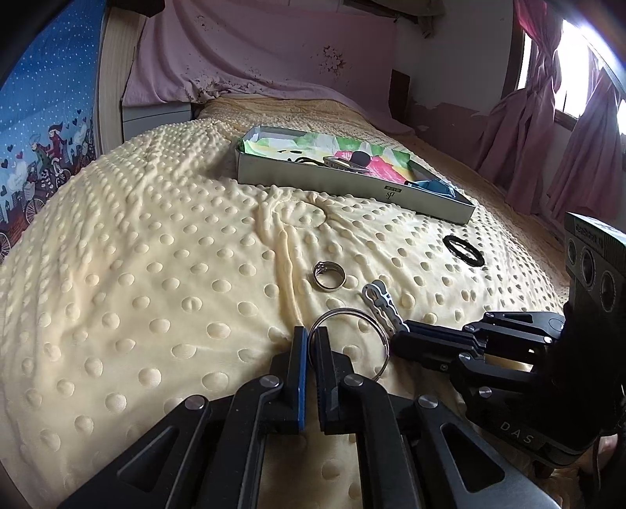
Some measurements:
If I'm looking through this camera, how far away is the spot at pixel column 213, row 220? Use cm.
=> approx. 18.4 cm
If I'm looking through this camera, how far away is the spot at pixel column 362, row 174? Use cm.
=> approx. 25.3 cm
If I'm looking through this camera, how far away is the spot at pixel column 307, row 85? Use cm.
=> approx. 105.6 cm
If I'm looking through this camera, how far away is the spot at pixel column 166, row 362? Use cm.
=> approx. 9.1 cm
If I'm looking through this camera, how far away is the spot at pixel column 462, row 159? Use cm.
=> approx. 106.9 cm
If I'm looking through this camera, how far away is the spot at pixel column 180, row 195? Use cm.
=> approx. 20.2 cm
